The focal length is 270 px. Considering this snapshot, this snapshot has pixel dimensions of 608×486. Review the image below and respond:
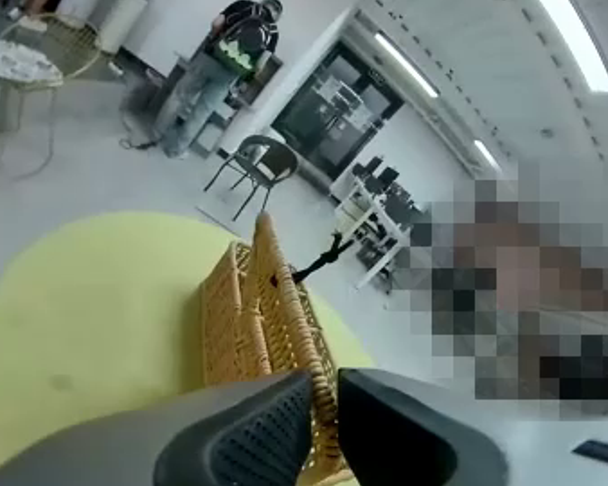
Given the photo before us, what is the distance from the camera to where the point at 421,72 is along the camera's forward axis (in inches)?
124.00

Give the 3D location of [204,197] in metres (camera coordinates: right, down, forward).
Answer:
(-0.841, -0.382, 2.206)

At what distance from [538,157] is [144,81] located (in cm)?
515.4

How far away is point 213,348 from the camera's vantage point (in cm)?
30.4

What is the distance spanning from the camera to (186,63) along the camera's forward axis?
2349 mm

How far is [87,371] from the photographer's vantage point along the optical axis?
219 millimetres

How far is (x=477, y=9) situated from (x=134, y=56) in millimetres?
3777

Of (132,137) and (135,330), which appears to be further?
(132,137)

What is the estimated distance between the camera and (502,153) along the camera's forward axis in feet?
12.620

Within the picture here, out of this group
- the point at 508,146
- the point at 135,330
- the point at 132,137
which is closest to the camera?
the point at 135,330

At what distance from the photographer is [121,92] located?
205.2 cm

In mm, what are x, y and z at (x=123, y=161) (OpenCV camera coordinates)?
(-1331, -591, 1762)

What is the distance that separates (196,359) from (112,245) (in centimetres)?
20.0

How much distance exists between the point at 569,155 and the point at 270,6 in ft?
12.136

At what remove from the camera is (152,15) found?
238.5 cm

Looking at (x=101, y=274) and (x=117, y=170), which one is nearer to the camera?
(x=101, y=274)

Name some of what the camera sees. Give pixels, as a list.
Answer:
- lid (272, 312)

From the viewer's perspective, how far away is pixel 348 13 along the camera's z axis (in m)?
2.832
